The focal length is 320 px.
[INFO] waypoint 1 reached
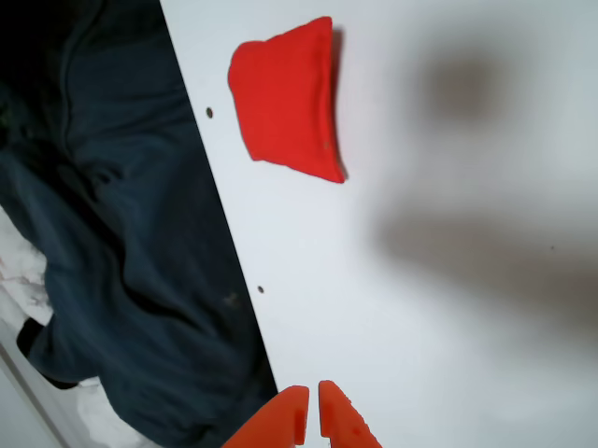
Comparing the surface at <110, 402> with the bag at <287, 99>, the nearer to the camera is the bag at <287, 99>.
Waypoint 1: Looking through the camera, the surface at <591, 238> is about 13.4 cm away.
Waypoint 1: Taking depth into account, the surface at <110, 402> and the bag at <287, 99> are 65.4 cm apart.
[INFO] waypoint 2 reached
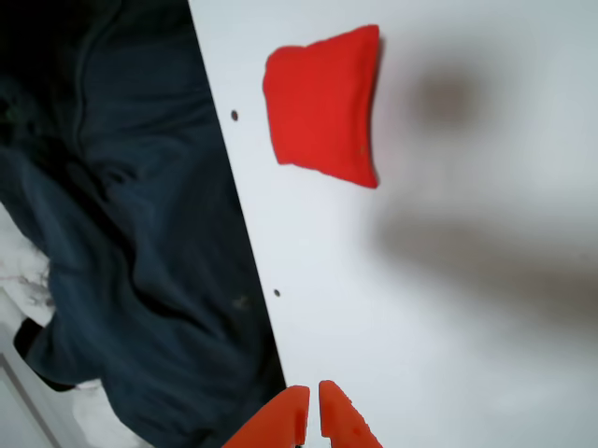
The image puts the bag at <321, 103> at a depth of 17.5 cm.
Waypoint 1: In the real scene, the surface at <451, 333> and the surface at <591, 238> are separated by 8.9 cm, point to point.
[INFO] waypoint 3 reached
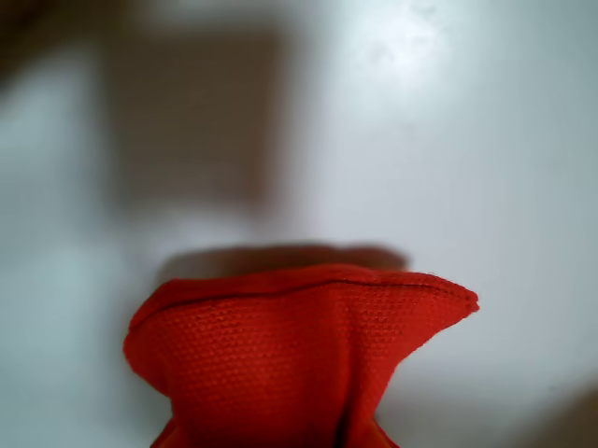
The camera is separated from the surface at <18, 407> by 13.7 cm.
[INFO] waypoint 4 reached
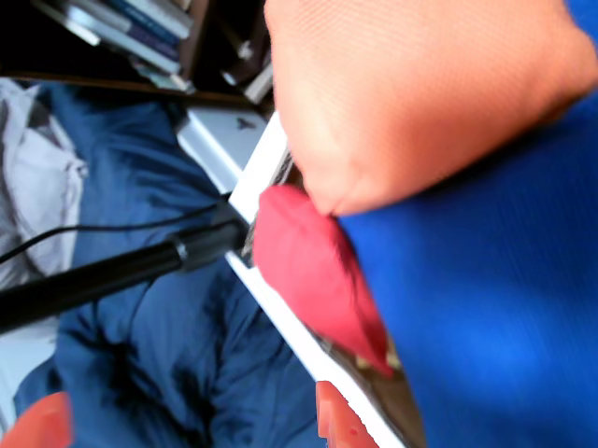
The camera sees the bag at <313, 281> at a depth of 10.6 cm.
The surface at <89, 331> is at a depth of 50.0 cm.
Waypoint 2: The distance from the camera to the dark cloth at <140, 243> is 39.5 cm.
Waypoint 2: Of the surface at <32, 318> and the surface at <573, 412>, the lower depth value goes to the surface at <573, 412>.
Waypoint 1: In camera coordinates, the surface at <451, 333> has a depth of 19.4 cm.
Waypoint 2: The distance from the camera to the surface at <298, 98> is 18.4 cm.
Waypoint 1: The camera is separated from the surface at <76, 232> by 46.4 cm.
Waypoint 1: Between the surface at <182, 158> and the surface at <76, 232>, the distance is 23.3 cm.
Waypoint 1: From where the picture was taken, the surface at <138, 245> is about 39.2 cm away.
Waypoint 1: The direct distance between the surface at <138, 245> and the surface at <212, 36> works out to 26.6 cm.
